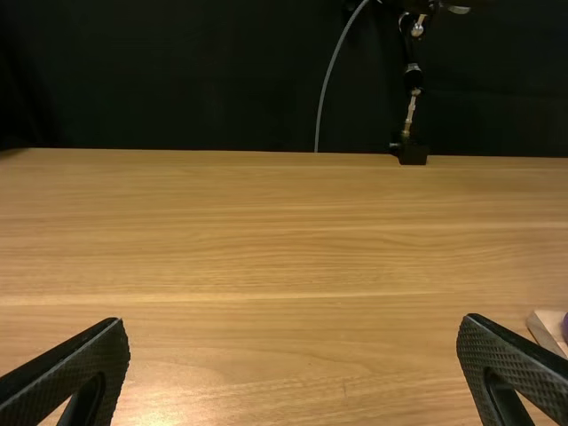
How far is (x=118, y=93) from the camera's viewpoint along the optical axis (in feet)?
2.055

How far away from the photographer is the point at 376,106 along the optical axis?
0.680 metres

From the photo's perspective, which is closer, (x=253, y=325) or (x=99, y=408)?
(x=99, y=408)

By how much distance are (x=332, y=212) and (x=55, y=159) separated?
43.7 centimetres

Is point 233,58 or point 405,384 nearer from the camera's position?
point 405,384

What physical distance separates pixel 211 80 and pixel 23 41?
1.017 ft

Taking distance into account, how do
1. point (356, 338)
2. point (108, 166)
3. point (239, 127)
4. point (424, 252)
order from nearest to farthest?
point (356, 338), point (424, 252), point (108, 166), point (239, 127)

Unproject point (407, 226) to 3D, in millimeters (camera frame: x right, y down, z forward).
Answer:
(146, 19, 419)

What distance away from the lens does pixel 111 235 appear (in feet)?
1.230

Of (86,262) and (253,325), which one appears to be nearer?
(253,325)

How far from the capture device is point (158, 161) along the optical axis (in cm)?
55.1

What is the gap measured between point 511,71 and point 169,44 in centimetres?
64.7

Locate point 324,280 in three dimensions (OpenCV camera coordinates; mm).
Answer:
(36, 66, 331)

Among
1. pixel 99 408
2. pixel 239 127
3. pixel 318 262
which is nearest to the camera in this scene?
pixel 99 408

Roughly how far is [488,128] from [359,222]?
489mm

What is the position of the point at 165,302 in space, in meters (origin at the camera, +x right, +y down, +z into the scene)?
(-0.104, 0.078, 0.296)

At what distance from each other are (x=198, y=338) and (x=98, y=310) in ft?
0.300

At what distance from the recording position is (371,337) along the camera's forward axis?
0.275m

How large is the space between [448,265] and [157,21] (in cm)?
57.8

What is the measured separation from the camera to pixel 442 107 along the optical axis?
69.9 centimetres

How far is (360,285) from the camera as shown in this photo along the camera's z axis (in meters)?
0.328

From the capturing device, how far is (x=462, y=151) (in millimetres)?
749

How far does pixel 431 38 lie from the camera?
0.634 metres
